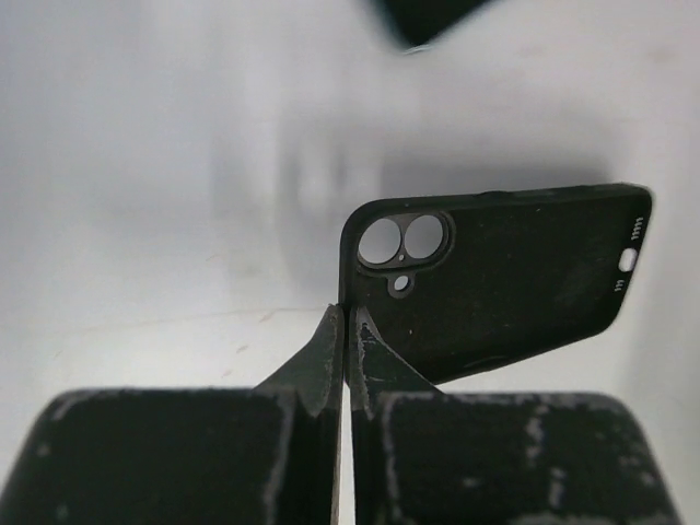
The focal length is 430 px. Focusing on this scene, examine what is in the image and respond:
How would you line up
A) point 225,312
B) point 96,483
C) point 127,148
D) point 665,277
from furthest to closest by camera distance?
point 665,277
point 225,312
point 127,148
point 96,483

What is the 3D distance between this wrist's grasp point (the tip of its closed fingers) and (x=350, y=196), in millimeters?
63

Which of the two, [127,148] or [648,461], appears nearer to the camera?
[648,461]

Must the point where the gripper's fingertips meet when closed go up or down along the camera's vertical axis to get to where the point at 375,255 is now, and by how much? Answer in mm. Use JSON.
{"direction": "up", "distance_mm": 22}

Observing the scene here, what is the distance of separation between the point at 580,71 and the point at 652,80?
0.122 feet

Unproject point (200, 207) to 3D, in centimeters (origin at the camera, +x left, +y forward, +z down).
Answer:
(6.5, 18.2, -2.5)

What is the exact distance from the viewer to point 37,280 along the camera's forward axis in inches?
7.11

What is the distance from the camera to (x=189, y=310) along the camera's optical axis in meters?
0.194

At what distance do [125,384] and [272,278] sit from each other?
0.087m

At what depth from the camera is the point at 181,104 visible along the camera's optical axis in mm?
169

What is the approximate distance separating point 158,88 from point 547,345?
0.212 metres

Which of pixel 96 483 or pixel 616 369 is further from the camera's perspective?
pixel 616 369

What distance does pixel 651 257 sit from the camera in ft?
0.729

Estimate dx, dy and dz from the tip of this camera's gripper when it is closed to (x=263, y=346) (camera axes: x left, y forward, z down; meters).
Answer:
(0.042, 0.055, 0.021)

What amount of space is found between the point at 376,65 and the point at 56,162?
0.443ft

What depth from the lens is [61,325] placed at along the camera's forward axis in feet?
0.616

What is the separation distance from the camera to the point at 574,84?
0.190 metres

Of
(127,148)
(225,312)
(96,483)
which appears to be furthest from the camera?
(225,312)

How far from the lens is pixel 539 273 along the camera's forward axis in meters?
0.197

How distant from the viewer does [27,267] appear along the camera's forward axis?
17.9 cm

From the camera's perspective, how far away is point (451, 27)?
0.175m

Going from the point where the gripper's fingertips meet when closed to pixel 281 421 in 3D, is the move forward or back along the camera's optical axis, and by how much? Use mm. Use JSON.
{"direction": "back", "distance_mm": 115}

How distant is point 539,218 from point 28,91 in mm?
210

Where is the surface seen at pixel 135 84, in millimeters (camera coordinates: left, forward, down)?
(85, 165, -71)

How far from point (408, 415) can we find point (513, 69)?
19.1cm

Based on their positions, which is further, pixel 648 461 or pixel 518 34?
pixel 518 34

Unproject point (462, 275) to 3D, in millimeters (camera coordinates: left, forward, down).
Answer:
(-46, 181, 4)
